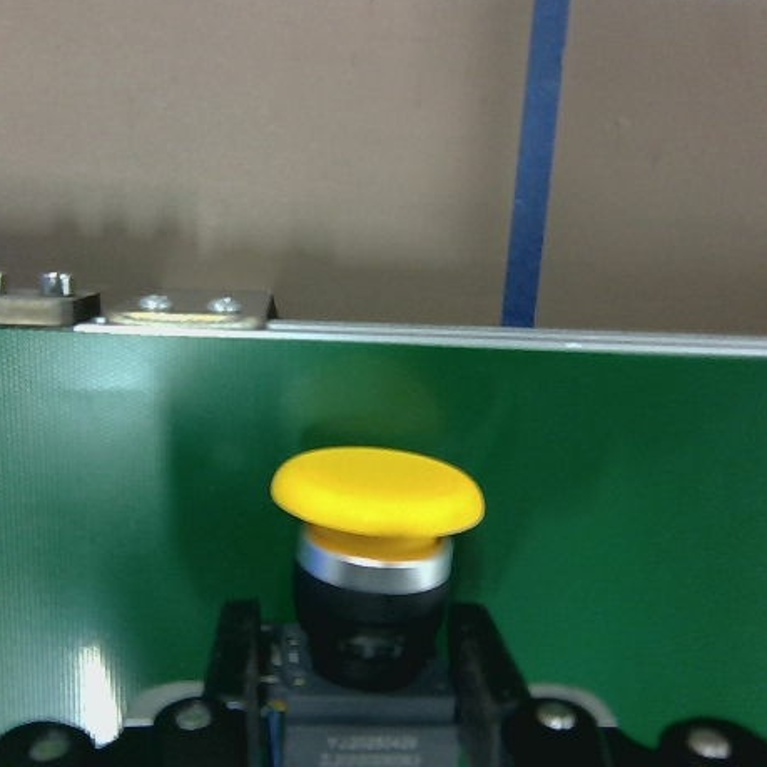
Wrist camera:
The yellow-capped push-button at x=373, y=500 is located 3.8 cm from the end effector's fingertips.
